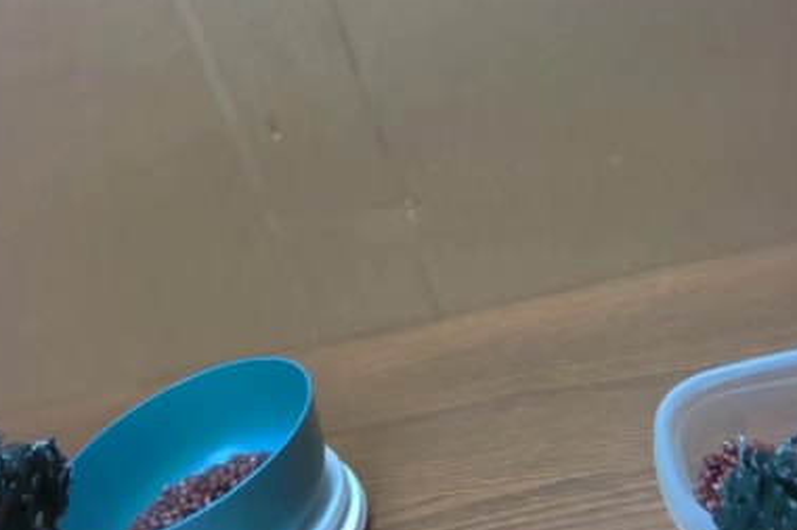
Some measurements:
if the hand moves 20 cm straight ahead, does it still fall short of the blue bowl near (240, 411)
yes
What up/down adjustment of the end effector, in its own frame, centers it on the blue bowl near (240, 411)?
down 24.2 cm
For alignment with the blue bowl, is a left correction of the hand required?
yes
